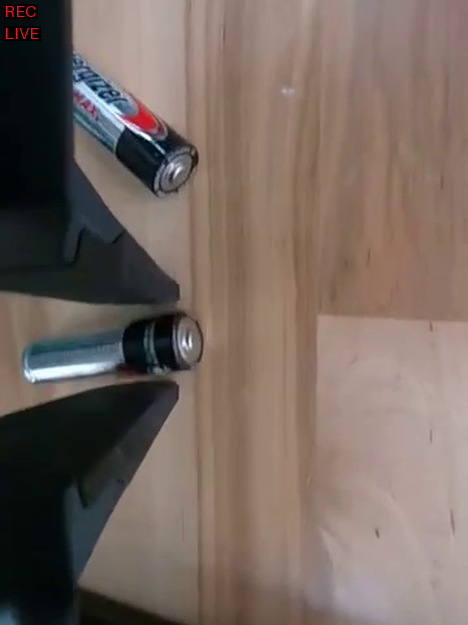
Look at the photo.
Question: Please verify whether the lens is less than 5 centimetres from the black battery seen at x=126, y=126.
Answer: no

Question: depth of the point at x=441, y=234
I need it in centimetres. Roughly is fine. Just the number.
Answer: 8

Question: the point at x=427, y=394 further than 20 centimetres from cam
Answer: no

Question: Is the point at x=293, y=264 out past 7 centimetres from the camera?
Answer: yes

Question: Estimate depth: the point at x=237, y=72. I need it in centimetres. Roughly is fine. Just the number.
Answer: 9

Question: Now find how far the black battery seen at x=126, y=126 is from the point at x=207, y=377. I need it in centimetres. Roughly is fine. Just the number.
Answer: 6

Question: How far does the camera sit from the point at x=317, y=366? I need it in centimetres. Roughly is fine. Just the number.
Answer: 9

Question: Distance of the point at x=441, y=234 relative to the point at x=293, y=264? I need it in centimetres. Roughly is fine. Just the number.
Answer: 3

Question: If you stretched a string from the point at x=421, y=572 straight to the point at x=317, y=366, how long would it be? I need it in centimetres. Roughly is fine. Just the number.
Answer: 5

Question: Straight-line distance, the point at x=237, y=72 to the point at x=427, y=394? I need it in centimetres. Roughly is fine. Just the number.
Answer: 8

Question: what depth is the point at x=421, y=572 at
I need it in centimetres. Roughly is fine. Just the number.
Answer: 9

